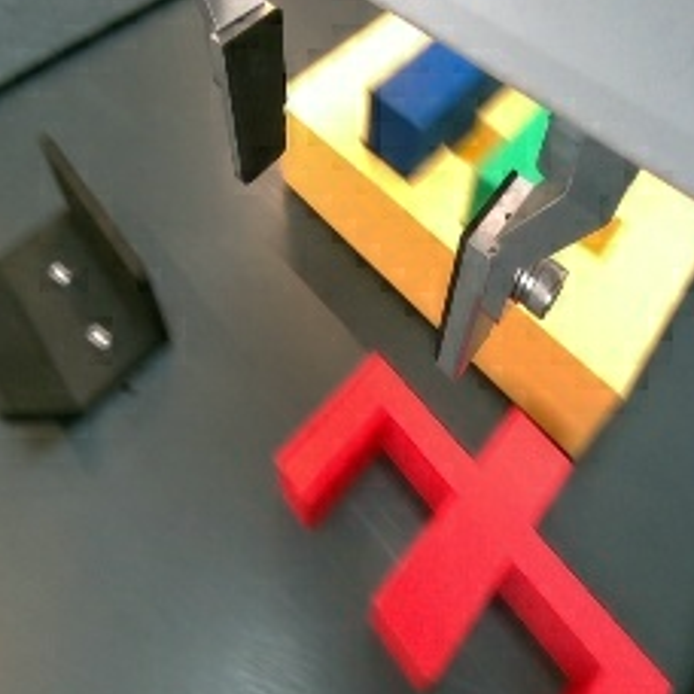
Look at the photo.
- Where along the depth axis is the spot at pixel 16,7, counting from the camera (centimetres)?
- 37.8 cm
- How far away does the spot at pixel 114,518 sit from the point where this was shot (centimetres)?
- 23.2 cm
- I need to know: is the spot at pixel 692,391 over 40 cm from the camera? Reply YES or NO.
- NO
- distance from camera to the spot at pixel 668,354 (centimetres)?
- 28.7 cm
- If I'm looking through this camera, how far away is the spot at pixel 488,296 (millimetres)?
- 117 mm
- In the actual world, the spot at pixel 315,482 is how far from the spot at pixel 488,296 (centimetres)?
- 12.2 cm
